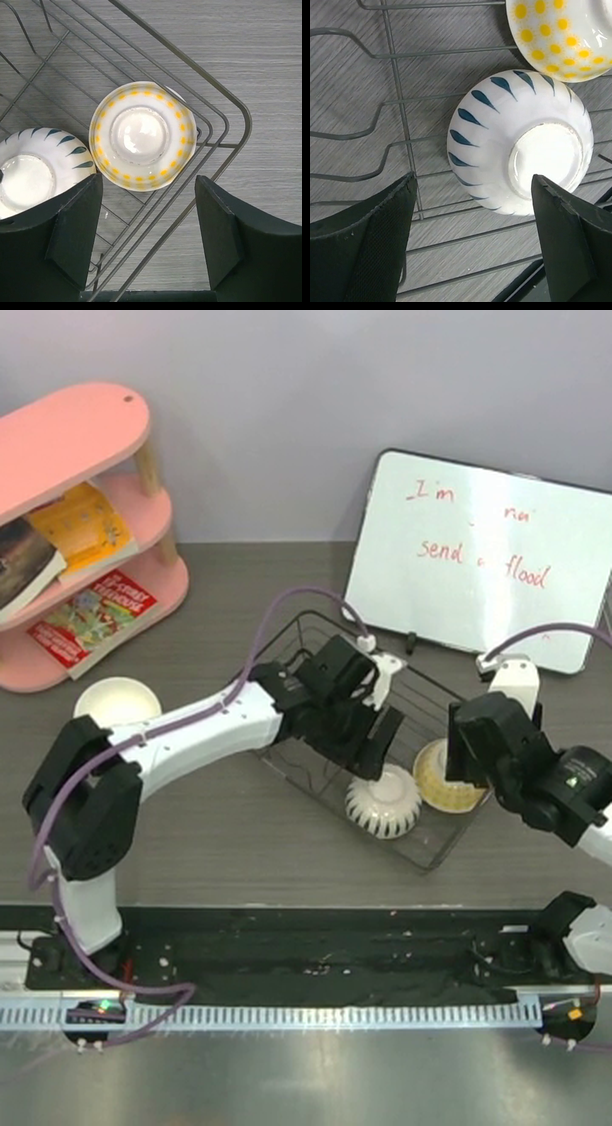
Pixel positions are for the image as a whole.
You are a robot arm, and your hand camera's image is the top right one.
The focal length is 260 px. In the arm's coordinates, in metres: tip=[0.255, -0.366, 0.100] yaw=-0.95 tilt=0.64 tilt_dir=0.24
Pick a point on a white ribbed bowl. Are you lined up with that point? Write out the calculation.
White ribbed bowl: pixel (520, 141)
Spot straight below the gripper: (468, 162)
Gap right in the image ≈ 0.030 m
Gap up in the image ≈ 0.016 m
Image right, in the arm's axes = (cos(yaw), sin(yaw)) = (cos(-0.95), sin(-0.95)) = (0.582, -0.813)
Image up, in the arm's axes = (-sin(yaw), cos(yaw)) = (0.813, 0.582)
Move = gap right × image right + gap up × image up = 0.030 × (0.582, -0.813) + 0.016 × (0.813, 0.582) = (0.030, -0.015) m
Target = tip + move = (0.255, -0.366) + (0.030, -0.015) = (0.285, -0.381) m
Length of the move = √(0.030² + (-0.015)²) = 0.034 m
Lined up (within 0.02 m)? 0.034 ≥ 0.02, so no
